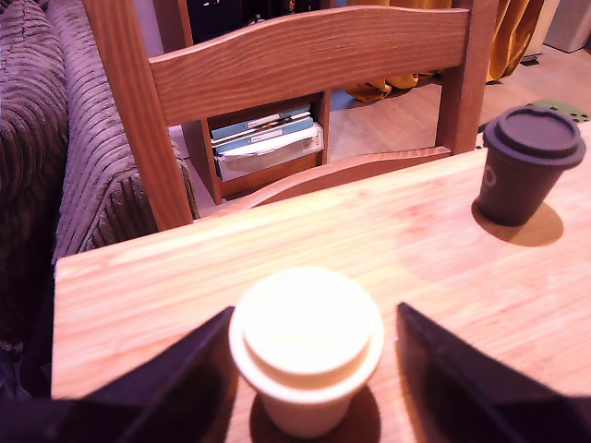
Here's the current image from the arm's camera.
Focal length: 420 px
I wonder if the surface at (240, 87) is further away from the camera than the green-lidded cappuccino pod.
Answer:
The camera can't see the green-lidded cappuccino pod from here.
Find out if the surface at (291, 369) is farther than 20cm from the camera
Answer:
no
